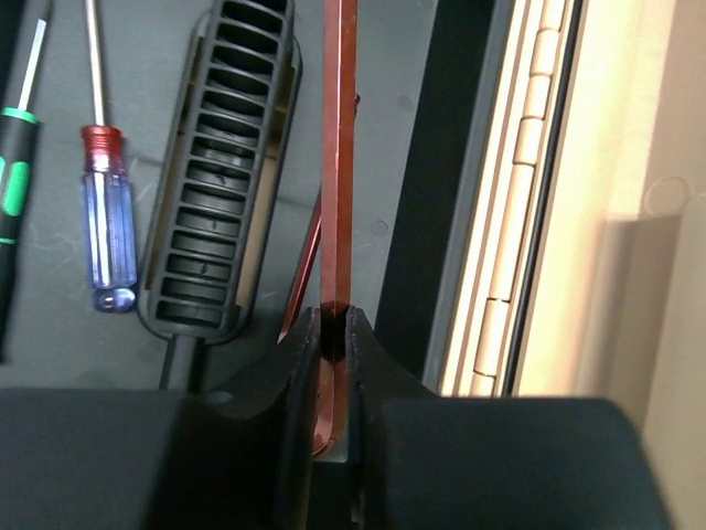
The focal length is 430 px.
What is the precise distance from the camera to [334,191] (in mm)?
127

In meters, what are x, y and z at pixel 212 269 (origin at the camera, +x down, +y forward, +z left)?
(-0.001, 0.147, 0.048)

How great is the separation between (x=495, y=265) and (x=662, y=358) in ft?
0.22

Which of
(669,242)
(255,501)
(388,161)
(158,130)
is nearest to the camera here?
(255,501)

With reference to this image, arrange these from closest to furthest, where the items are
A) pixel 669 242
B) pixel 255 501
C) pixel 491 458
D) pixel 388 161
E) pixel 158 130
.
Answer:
pixel 491 458 → pixel 255 501 → pixel 669 242 → pixel 158 130 → pixel 388 161

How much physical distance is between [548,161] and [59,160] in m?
0.20

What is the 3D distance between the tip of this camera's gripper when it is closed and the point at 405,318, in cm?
5.5

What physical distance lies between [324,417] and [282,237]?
0.09 meters

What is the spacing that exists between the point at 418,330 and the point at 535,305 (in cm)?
4.8

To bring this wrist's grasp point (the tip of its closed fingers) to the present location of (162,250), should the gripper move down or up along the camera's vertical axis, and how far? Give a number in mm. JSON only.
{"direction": "up", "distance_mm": 24}

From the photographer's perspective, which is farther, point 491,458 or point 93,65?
point 93,65

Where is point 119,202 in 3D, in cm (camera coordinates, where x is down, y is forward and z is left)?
(-2.8, 17.4, 9.5)

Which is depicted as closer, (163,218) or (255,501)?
(255,501)

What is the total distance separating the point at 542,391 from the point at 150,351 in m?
0.16

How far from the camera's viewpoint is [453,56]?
0.657 ft

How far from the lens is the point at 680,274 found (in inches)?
5.47

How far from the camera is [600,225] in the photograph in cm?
17.6

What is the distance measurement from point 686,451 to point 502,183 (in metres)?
0.11

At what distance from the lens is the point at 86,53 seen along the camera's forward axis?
17.3 cm

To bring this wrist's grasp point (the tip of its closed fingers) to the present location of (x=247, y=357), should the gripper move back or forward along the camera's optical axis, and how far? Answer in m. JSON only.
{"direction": "forward", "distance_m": 0.048}

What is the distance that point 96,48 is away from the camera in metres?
0.17

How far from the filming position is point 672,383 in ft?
0.44

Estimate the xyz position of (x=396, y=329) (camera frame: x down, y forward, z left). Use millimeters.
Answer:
(27, 200, -20)

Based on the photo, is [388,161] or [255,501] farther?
[388,161]

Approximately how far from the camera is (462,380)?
177 millimetres

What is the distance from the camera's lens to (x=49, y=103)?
170 millimetres

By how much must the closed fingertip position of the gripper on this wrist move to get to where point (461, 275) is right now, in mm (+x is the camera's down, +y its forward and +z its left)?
(-15, 29, -51)
